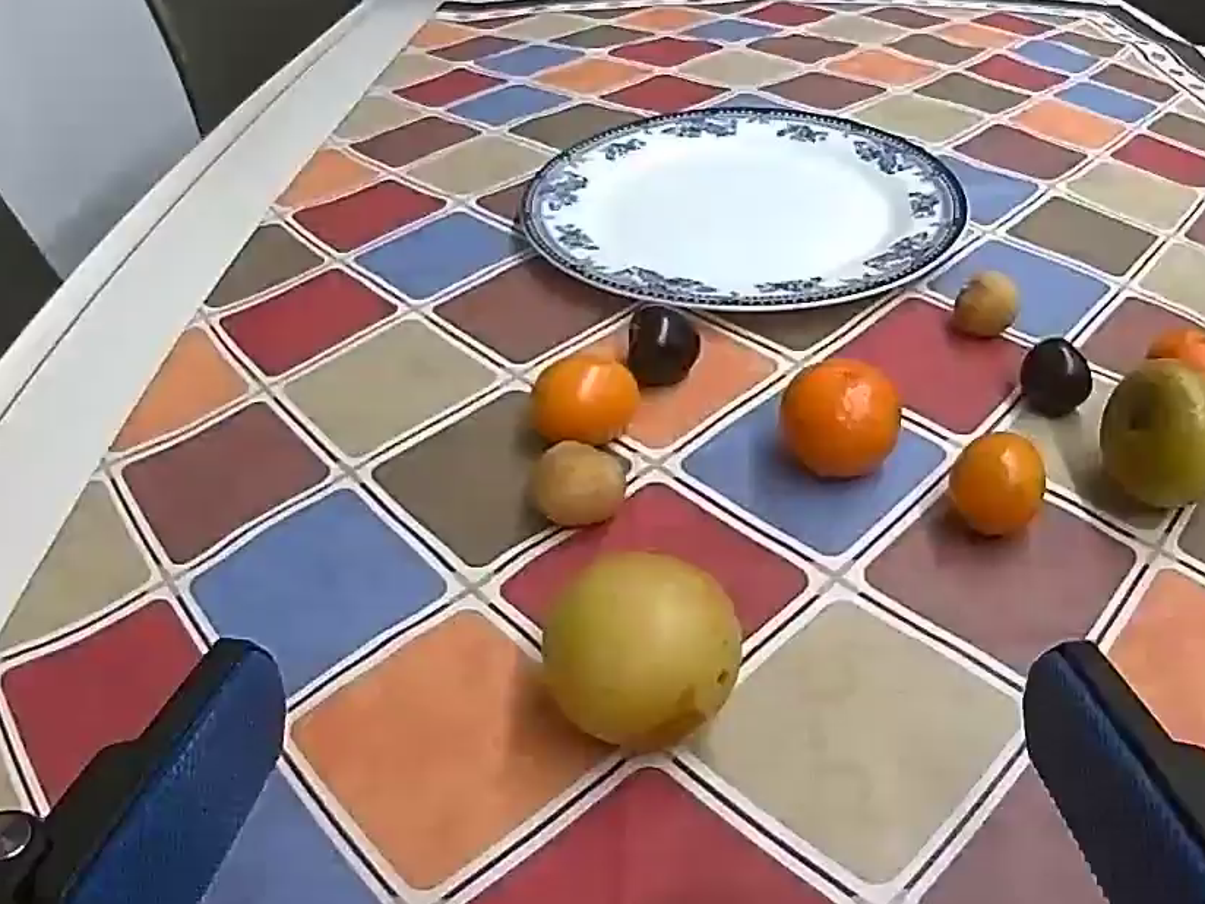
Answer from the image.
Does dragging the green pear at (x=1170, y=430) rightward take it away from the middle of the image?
yes
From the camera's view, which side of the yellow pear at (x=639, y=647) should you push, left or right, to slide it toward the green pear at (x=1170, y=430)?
left
